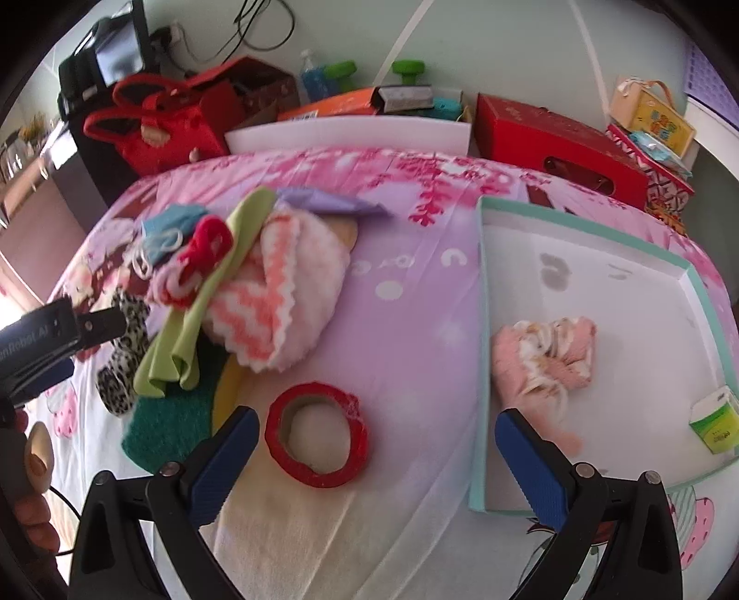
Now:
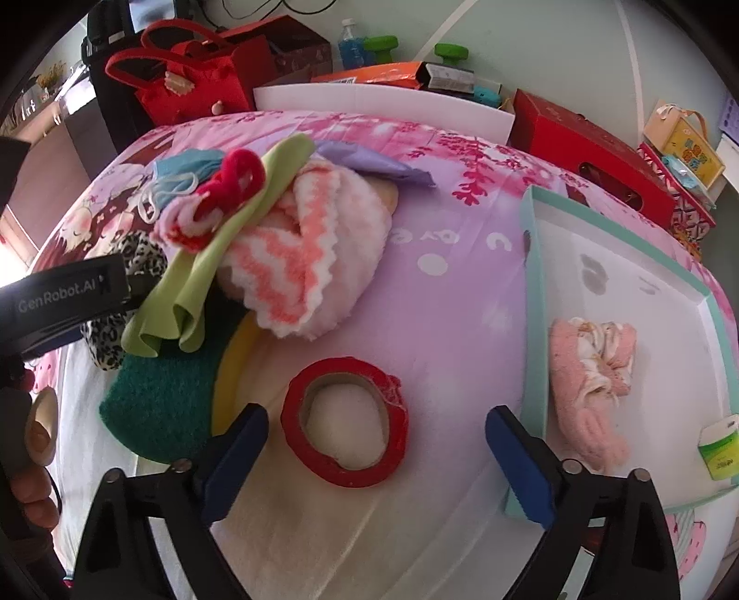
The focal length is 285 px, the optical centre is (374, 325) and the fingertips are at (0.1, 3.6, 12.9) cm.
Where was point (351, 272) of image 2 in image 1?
[313, 310]
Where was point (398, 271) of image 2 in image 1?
[357, 301]
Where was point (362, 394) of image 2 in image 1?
[331, 411]
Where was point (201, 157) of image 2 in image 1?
[182, 213]
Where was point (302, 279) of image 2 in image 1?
[270, 322]
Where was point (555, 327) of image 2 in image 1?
[499, 334]
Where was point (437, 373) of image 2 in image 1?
[396, 388]
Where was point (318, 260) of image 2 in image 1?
[280, 306]
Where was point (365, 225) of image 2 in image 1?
[324, 265]
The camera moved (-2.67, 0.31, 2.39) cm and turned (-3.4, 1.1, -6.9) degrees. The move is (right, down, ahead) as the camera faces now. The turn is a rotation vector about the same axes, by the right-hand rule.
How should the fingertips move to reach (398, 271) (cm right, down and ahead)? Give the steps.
In image 1: (357, 301)
Lens distortion: small
With the camera's turn undone = (357, 301) rotated by (3.4, -1.1, 6.9) degrees = (355, 282)
Disparity in x = 355 - 398 = -43 px
Pixels from centre = 355 - 374 = -19 px
Depth = (focal length * move right - pixels from centre * move ahead) / disparity = (285 * (-2.67) - (-19) * 2.39) / (-43) = (-760.95 - (-45.41)) / (-43) = -715.54 / (-43) = 16.6 cm
Right of the camera = (x - centre x) * depth / focal length = (398 - 374) * 16.6 / 285 = 1.4 cm
Down from the camera = (y - centre y) * depth / focal length = (271 - 325) * 16.6 / 285 = -3.1 cm
From the fingertips = (right, down, depth) - fingertips = (1.4, -3.1, 16.6) - (0.1, 3.6, 12.9) = (1.3, -6.7, 3.7) cm
Between the fingers? no
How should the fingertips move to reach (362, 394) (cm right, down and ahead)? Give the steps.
In image 1: (331, 411)
Lens distortion: small
With the camera's turn undone = (331, 411) rotated by (3.4, -1.1, 6.9) degrees = (317, 387)
Disparity in x = 317 - 362 = -45 px
Pixels from centre = 317 - 374 = -57 px
Depth = (focal length * move right - pixels from centre * move ahead) / disparity = (285 * (-2.67) - (-57) * 2.39) / (-45) = (-760.95 - (-136.23)) / (-45) = -624.72 / (-45) = 13.9 cm
Right of the camera = (x - centre x) * depth / focal length = (362 - 374) * 13.9 / 285 = -0.6 cm
Down from the camera = (y - centre y) * depth / focal length = (394 - 325) * 13.9 / 285 = 3.4 cm
From the fingertips = (right, down, depth) - fingertips = (-0.6, 3.4, 13.9) - (0.1, 3.6, 12.9) = (-0.7, -0.2, 1.0) cm
Between the fingers? maybe
